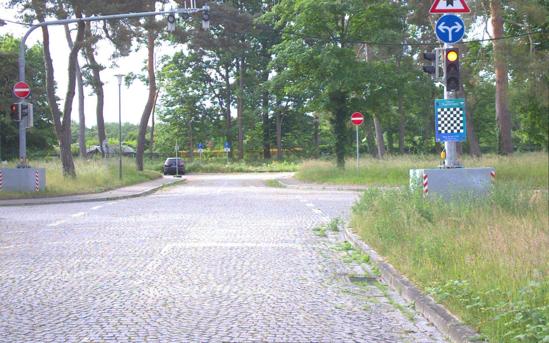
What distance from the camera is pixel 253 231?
62.6 ft

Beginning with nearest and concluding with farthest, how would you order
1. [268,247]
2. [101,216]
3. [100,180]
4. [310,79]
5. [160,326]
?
1. [160,326]
2. [268,247]
3. [101,216]
4. [100,180]
5. [310,79]

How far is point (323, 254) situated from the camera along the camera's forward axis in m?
15.0

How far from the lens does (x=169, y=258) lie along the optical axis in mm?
14161

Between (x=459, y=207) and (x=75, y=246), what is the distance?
652cm

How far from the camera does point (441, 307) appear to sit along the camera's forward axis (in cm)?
969

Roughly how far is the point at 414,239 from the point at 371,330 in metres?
5.60

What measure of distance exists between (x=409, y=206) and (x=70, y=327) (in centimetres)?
818

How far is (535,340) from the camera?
695 cm

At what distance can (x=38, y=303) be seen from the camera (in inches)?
390

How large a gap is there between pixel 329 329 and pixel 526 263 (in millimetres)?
1841

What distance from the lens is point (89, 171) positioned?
4420cm

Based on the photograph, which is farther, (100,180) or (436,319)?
(100,180)

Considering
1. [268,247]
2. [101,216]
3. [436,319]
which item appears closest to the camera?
[436,319]

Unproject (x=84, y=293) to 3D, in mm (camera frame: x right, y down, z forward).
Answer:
(-2052, 1362, 10679)

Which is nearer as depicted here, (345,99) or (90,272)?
(90,272)

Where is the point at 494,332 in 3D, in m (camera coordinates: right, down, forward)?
(1.81, 1.33, 7.99)

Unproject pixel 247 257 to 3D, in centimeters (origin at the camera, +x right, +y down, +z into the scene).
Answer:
(-37, 131, 1439)

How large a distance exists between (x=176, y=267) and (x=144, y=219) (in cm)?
1002

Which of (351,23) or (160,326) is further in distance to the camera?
(351,23)

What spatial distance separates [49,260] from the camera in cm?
1454

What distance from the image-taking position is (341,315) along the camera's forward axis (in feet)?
31.2

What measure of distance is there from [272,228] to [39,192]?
1822 cm
